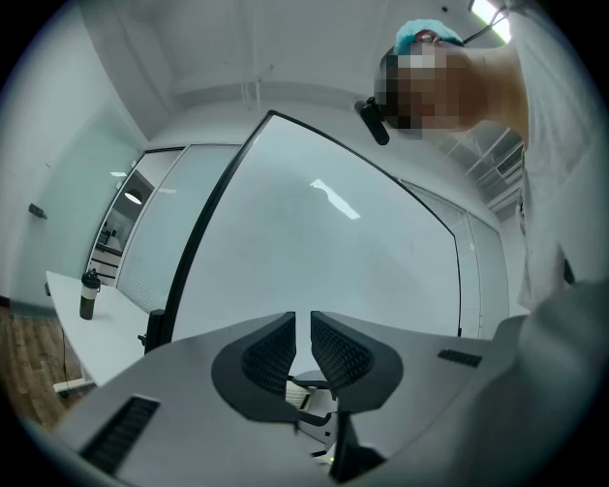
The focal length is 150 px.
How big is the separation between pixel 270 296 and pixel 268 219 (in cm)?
14.1

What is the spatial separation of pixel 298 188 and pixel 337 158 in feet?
0.646

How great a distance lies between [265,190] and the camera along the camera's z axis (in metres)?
0.284

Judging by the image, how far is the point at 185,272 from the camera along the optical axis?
191mm

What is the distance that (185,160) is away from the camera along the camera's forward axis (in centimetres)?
105.8

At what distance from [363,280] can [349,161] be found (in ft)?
1.195

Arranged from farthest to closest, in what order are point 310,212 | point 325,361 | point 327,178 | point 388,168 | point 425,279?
point 388,168, point 425,279, point 327,178, point 310,212, point 325,361

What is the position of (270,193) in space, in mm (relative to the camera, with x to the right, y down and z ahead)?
(-69, -103, 286)

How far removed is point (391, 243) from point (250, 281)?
389mm

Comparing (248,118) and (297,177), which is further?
(248,118)

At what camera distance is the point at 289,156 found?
332 millimetres

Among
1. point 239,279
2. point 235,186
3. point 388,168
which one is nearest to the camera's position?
point 239,279

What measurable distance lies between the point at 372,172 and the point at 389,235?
232 millimetres

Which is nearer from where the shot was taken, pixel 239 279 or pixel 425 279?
pixel 239 279

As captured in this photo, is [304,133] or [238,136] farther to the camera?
[238,136]

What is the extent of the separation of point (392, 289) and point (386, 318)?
0.079 metres

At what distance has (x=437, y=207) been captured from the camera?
1208mm

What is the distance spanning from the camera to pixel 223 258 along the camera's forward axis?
222 mm

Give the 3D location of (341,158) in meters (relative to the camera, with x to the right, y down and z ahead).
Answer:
(0.115, -0.265, 0.411)

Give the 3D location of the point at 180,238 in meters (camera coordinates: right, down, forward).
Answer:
(-0.873, -0.034, 0.849)

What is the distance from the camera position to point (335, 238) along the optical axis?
0.318 metres

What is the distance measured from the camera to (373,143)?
1370 millimetres

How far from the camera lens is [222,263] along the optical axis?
0.720 feet
